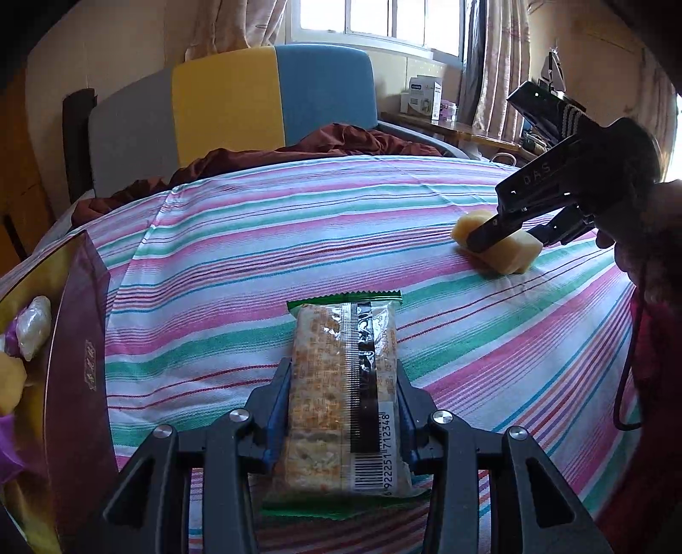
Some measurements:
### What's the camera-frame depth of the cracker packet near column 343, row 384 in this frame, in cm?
9.5 cm

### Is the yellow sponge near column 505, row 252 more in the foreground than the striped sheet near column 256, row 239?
yes

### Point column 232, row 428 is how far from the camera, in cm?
6.8 cm

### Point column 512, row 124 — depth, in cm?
110.2 cm

